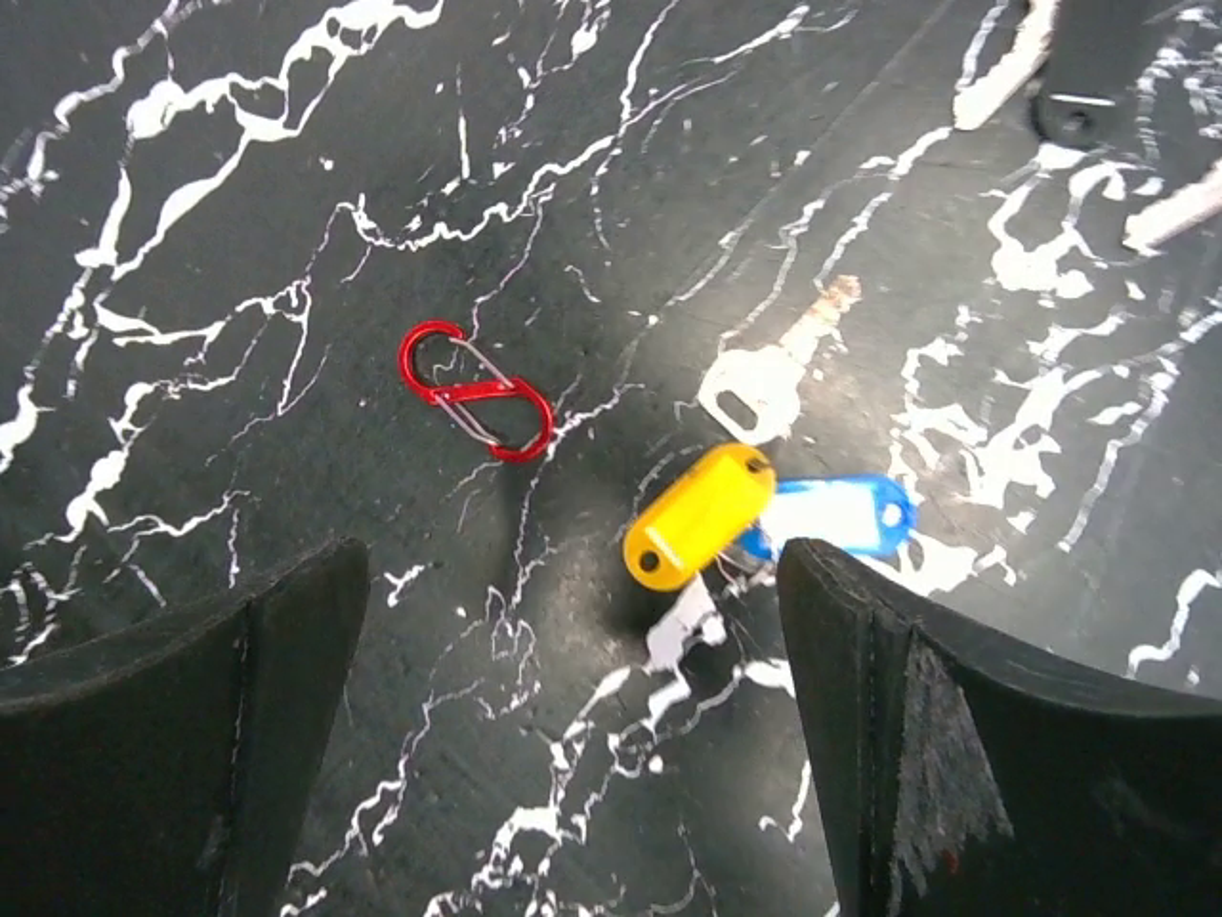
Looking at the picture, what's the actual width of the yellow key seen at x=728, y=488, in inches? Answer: Around 0.9 inches
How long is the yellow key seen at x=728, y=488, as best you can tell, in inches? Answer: Around 1.9 inches
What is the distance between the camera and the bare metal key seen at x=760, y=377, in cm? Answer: Around 20.6 centimetres
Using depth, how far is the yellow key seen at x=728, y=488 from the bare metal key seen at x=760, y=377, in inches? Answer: Around 1.3 inches
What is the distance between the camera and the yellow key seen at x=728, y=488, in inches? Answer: Around 8.0 inches
